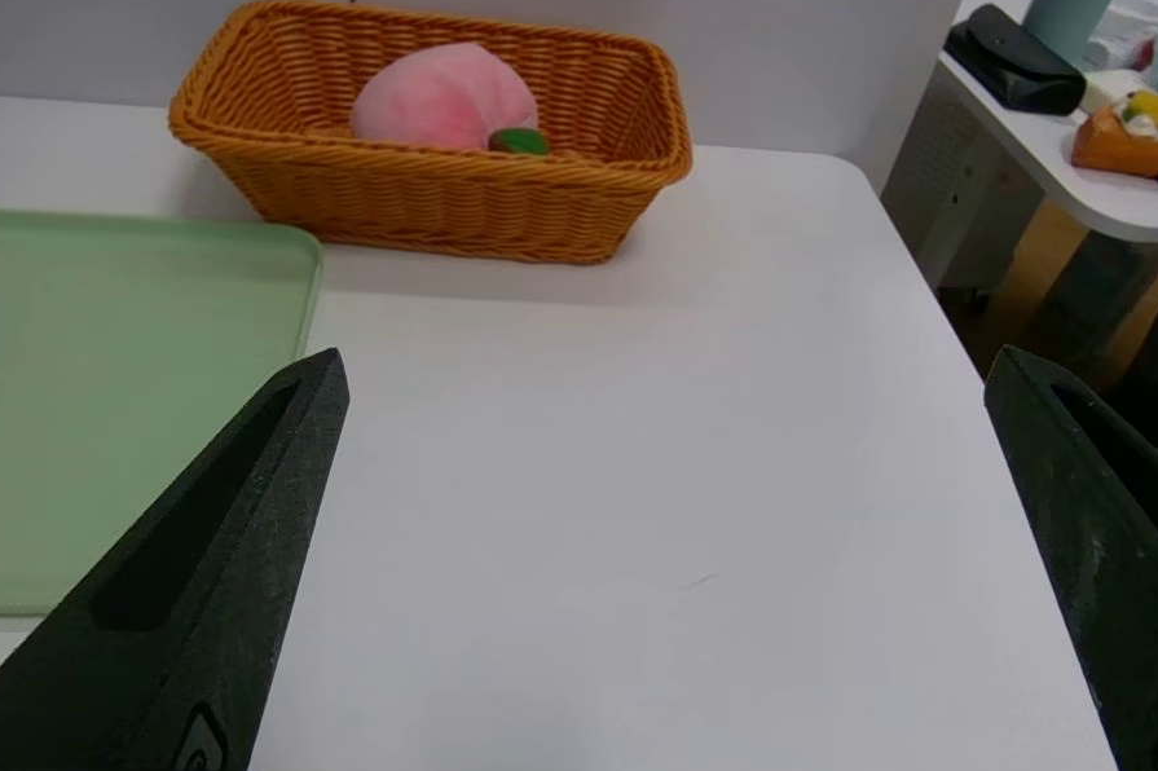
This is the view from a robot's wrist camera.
- length (the orange basket seen at (478,203)): 0.289 metres
